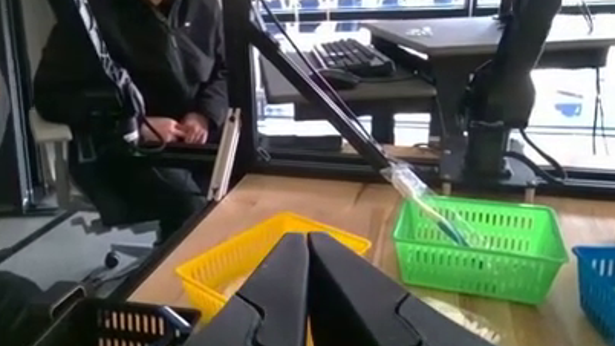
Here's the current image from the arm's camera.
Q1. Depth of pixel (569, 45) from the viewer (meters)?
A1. 1.106 meters

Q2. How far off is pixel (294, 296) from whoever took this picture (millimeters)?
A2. 74 millimeters

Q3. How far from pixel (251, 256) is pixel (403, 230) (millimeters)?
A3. 157 millimeters

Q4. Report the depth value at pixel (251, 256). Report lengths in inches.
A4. 19.8 inches

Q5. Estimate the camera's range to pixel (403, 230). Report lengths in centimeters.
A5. 52.3 centimeters

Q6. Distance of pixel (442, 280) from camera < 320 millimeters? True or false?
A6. false

